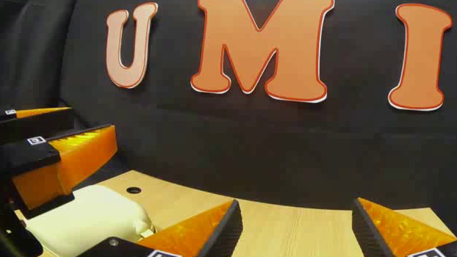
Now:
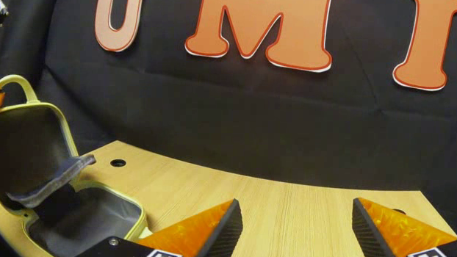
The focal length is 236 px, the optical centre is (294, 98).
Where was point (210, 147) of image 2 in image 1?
[220, 176]
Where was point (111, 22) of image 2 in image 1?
[121, 59]
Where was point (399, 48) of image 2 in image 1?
[392, 72]
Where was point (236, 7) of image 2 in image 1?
[234, 45]
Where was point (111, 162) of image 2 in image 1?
[127, 189]
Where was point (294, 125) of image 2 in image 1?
[298, 153]
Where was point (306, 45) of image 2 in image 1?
[302, 77]
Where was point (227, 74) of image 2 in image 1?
[231, 108]
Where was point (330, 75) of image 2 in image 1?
[327, 105]
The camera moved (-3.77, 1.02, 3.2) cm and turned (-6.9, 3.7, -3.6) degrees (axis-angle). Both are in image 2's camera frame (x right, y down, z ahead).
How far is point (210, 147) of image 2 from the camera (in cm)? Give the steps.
Same point in image 1: (220, 176)
Lens distortion: too large to triangulate
Depth by eye ≈ 62.9 cm
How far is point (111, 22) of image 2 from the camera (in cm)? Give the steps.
Same point in image 1: (121, 59)
Lens distortion: too large to triangulate
Depth by eye ≈ 54.3 cm
